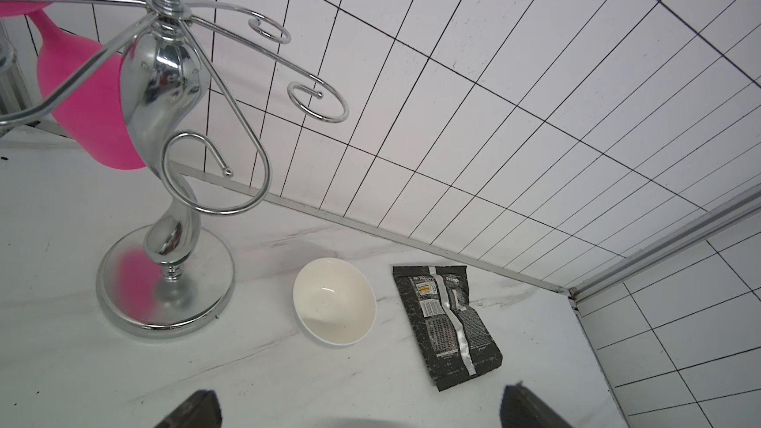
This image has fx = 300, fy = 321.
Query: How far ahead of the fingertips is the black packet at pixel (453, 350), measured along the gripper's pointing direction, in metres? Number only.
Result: 0.293
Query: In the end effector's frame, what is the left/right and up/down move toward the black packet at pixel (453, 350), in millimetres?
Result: right: 166, down: 297
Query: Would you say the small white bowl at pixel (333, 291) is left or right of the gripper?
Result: left
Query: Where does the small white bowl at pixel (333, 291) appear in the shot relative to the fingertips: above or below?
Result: above
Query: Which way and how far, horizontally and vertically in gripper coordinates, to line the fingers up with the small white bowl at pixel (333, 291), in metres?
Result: left: 0.029, down: 0.188
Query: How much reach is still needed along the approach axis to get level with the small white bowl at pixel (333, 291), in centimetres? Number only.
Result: 29.7
